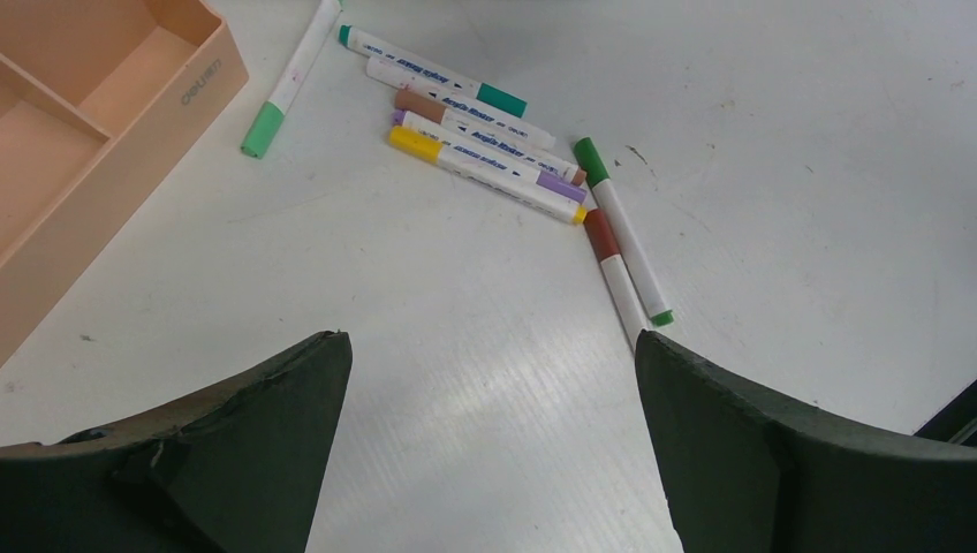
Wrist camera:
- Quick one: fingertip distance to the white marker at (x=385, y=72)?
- 217 millimetres.
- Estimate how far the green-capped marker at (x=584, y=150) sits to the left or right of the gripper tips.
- 55 millimetres right.
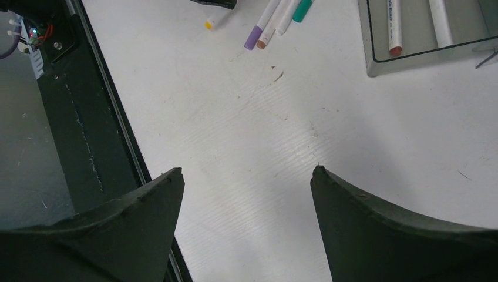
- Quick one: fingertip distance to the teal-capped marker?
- 264 millimetres.
